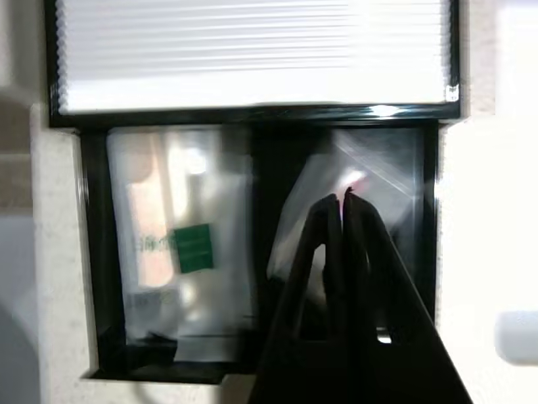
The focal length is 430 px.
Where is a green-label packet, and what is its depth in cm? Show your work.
Location: (180, 245)
Opposite edges: (189, 226), (196, 271)
Size in pixels = sqrt((196 - 189)^2 + (271 - 226)^2) = 46 px
Real size ≈ 2.8 cm
Distance from the camera = focal length * real size / size in pixels = 430 * 2.8 / 46 = 26.2 cm
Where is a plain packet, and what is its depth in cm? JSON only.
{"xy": [385, 166], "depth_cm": 24.8}
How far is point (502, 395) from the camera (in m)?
0.279
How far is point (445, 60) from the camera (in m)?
0.190
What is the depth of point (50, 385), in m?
0.306
